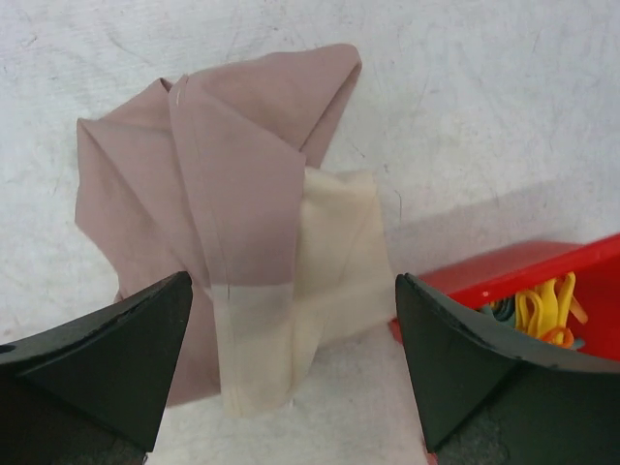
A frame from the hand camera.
**Question:** quick q: the surface at (279, 24) farther from cam than the surface at (36, 390)? Reply YES or NO.
**Answer:** YES

**Question:** Estimate the distance between the camera and the surface at (461, 348). Round it. Use a full sentence.
**Answer:** The estimated depth of the surface at (461, 348) from the camera is 3 inches.

**Question:** So how far away from us is the surface at (287, 210) in this picture? Round it. Use a full sentence.
**Answer:** From the lens, the surface at (287, 210) is about 8 inches away.

**Question:** What's the camera's distance to the surface at (82, 194)? Round it. Use a full sentence.
**Answer:** The camera sees the surface at (82, 194) at a depth of 8 inches.

**Question:** Give the depth of the surface at (373, 277) relative to the camera. Round it. Use a full sentence.
**Answer:** The camera sees the surface at (373, 277) at a depth of 10 inches.

**Question:** What is the distance between the surface at (533, 113) and the surface at (461, 348), measured point to point? Round it. Use a full sentence.
**Answer:** From the surface at (533, 113) to the surface at (461, 348) it is 9 inches.

**Question:** In the actual world, the surface at (287, 210) is how far from the surface at (279, 24)? Round it. Use a full sentence.
**Answer:** The direct distance between the surface at (287, 210) and the surface at (279, 24) works out to 5 inches.

**Question:** Please report the distance between the lens and the surface at (533, 113). Round it. Use a full sentence.
**Answer:** Measured from the camera, the surface at (533, 113) is 10 inches away.

